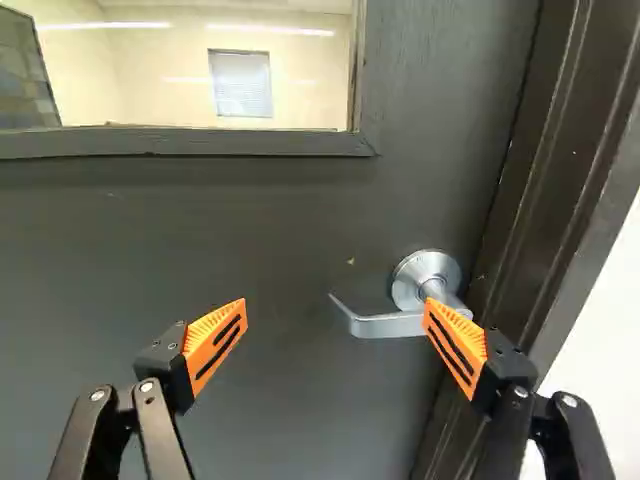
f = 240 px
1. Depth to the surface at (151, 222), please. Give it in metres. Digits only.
0.225
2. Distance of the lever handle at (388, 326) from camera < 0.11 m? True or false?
False.
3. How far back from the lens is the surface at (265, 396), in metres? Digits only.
0.334
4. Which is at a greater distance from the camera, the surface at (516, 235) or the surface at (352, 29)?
surface at (516, 235)
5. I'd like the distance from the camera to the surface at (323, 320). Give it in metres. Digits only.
0.297
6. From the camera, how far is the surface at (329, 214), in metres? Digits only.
0.244
